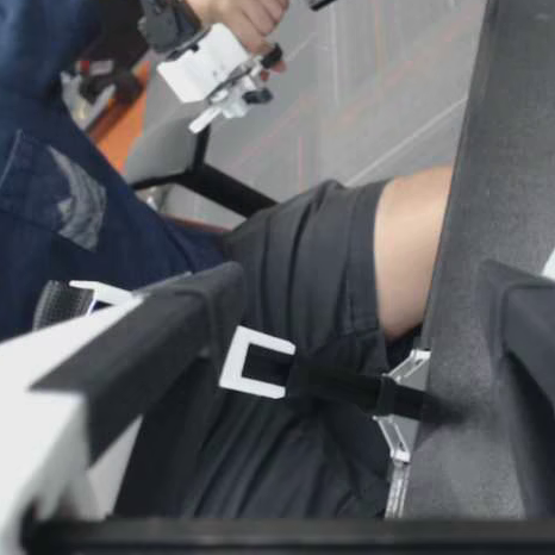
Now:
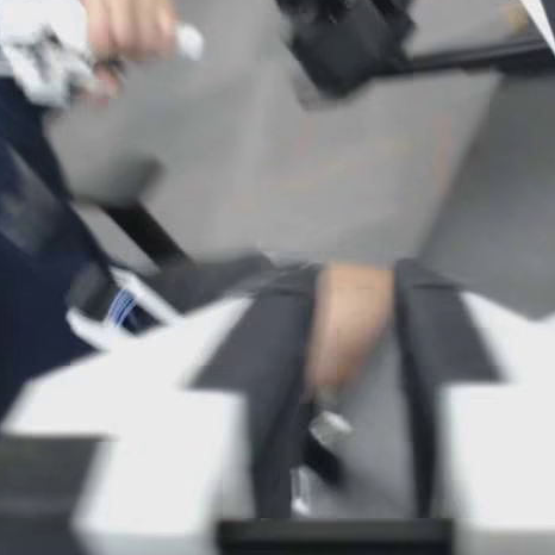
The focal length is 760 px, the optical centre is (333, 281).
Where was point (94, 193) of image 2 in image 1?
[160, 173]
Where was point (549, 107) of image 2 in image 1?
out of view
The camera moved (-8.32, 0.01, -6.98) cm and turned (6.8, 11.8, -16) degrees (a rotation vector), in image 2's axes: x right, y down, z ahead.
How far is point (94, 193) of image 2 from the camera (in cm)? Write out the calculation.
In image 1: (160, 173)
Lens distortion: small
Corrected for the turn = (160, 173) rotated by (-6.8, -11.8, 16) degrees = (17, 191)
Shift in x = 17 - 94 = -77 px
Pixels from centre = 17 - 333 = -316 px
Depth = (focal length * move right - pixels from centre * move ahead) / shift = (760 * (-8.32) - (-316) * (-6.98)) / (-77) = (-6323.2 - 2205.68) / (-77) = -8528.88 / (-77) = 110.8 cm
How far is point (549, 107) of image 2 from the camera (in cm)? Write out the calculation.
In image 1: out of view, so can't triangulate
Depth by eye ~ 65.8 cm
